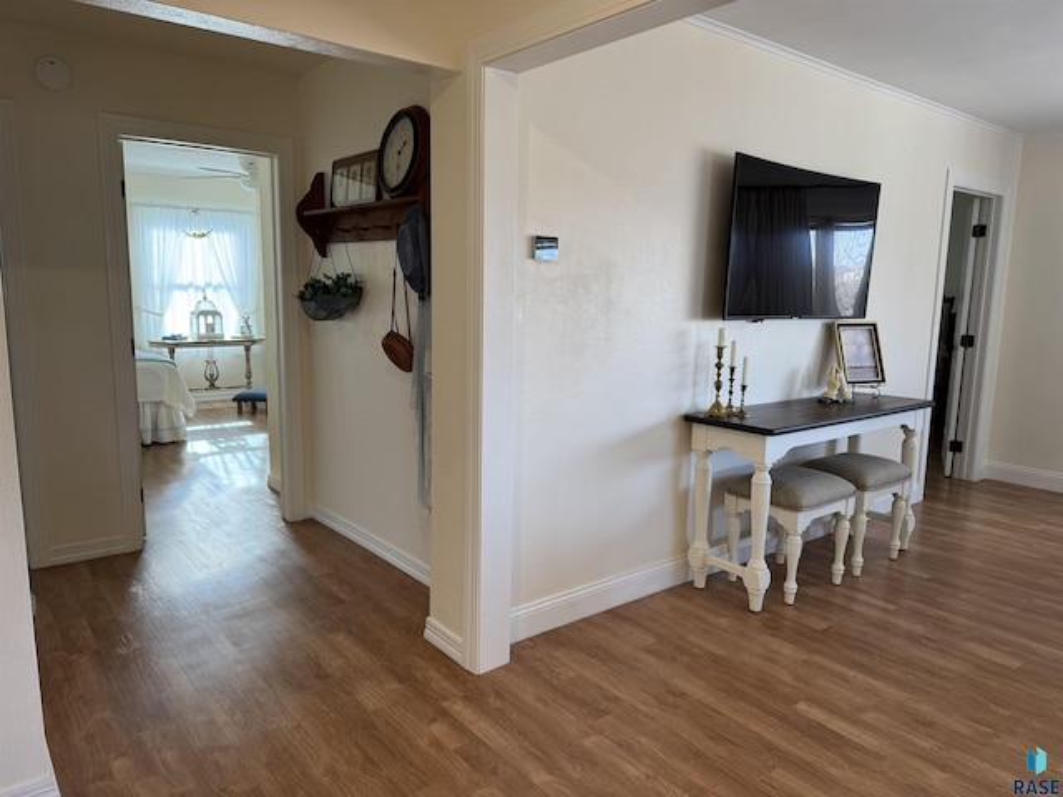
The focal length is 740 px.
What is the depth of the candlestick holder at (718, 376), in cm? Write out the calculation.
Edge pixels: (717, 345), (715, 416)
Actual size ≈ 31.9 cm
Size in the image = √((717 − 715)² + (416 − 345)²) = 71 px
Distance = focal length × actual size / size in the image = 740 × 31.9 / 71 = 332.5 cm
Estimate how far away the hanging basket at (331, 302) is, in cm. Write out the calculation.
Edge pixels: (300, 305), (363, 294)
Actual size ≈ 31.7 cm
Size in the image = √((363 − 300)² + (305 − 294)²) = 64 px
Distance = focal length × actual size / size in the image = 740 × 31.7 / 64 = 366.5 cm
